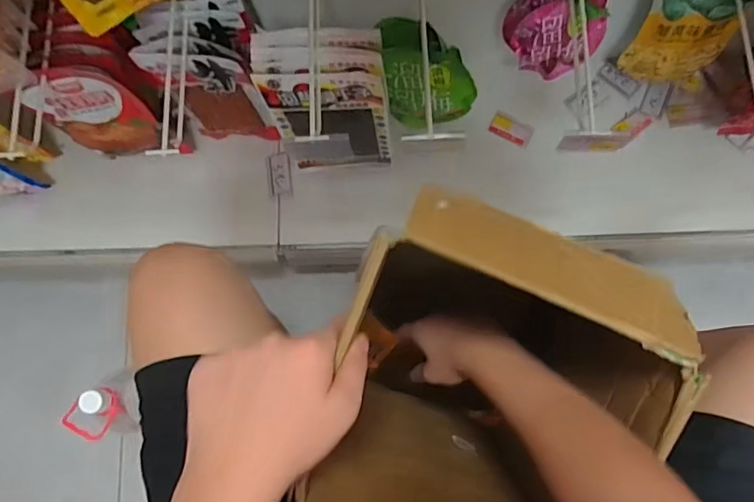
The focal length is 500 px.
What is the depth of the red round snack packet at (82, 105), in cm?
76.5
